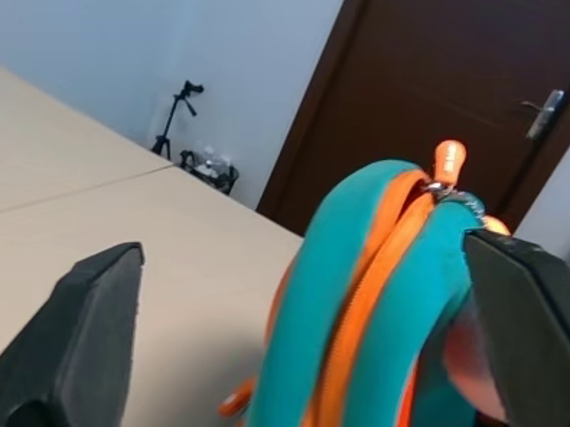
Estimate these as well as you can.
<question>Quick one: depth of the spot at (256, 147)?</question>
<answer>~2.6 m</answer>
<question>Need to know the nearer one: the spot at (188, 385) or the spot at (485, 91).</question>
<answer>the spot at (188, 385)</answer>
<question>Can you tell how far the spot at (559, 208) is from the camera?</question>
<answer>~2.3 m</answer>
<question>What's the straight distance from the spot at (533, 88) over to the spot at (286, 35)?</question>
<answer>~1.0 m</answer>
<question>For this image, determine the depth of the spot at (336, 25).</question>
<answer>~2.3 m</answer>
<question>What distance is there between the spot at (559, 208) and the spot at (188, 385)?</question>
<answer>~2.2 m</answer>
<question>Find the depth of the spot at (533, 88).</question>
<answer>~2.2 m</answer>
